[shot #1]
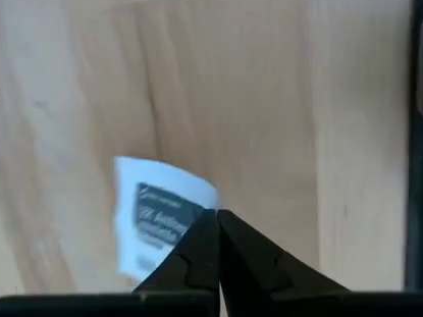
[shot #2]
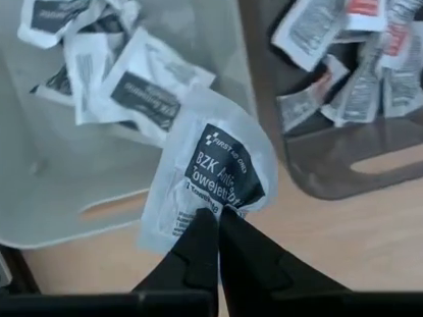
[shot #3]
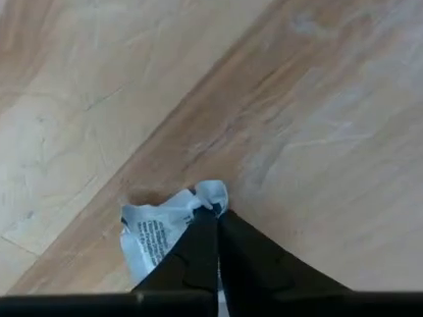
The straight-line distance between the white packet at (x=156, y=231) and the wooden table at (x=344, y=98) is 7cm.
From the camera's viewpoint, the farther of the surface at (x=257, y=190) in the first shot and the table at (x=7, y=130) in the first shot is the surface at (x=257, y=190) in the first shot.
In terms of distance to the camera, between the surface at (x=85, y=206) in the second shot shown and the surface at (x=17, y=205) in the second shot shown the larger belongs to the surface at (x=85, y=206) in the second shot shown.
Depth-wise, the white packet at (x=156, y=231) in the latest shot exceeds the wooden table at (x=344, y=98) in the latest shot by 2cm.
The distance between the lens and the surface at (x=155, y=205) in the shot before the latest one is 12cm.
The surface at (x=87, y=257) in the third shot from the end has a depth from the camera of 14cm.
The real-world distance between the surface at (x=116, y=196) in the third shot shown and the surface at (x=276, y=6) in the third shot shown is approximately 7cm.
